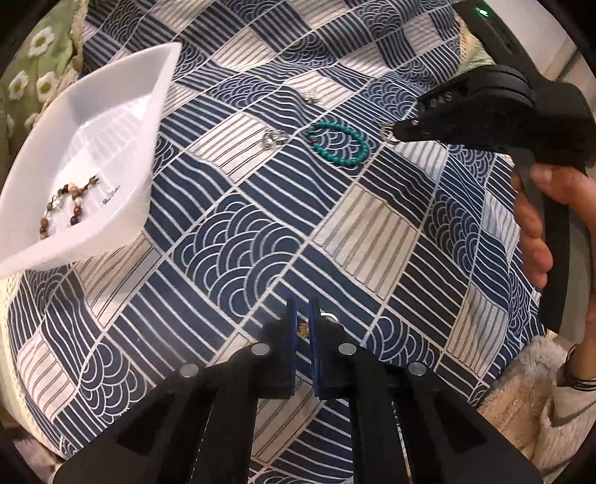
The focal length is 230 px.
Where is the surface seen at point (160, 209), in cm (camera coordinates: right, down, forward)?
(-11.0, -3.0, 15.9)

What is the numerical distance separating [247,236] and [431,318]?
160mm

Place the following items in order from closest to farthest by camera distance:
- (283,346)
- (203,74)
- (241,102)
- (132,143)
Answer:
(283,346)
(132,143)
(241,102)
(203,74)

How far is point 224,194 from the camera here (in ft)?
0.560

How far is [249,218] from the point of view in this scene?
16.7 centimetres

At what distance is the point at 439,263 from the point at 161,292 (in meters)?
0.226

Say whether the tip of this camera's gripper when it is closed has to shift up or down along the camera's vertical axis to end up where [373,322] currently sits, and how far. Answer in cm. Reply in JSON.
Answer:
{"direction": "down", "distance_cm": 1.9}

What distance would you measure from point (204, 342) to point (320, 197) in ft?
0.452

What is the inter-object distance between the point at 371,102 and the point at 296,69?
4.60 inches

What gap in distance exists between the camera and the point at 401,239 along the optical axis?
0.179 meters

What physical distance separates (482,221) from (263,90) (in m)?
0.308

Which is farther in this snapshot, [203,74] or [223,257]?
[203,74]

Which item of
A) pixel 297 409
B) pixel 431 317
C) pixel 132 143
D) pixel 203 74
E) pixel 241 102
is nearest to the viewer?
pixel 297 409

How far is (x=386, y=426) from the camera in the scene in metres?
0.044

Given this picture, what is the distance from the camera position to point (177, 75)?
23.5 centimetres

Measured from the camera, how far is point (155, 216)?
15.6 cm

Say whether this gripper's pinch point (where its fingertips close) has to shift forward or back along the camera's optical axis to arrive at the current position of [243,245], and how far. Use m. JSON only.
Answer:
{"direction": "forward", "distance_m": 0.028}

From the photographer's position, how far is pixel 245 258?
0.156m

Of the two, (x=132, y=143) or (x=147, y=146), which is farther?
(x=132, y=143)

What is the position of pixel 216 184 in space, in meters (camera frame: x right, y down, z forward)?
(-0.065, -0.051, 0.173)

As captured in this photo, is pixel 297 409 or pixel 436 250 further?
pixel 436 250

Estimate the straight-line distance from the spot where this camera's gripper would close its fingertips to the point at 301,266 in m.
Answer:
0.036

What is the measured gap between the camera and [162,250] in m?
0.147

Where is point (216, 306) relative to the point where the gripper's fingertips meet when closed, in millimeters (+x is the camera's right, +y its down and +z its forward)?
(-52, 4, 10)

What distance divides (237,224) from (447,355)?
20.4cm

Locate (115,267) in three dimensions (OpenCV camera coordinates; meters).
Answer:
(-0.139, 0.015, 0.134)

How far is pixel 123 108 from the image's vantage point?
0.660 feet
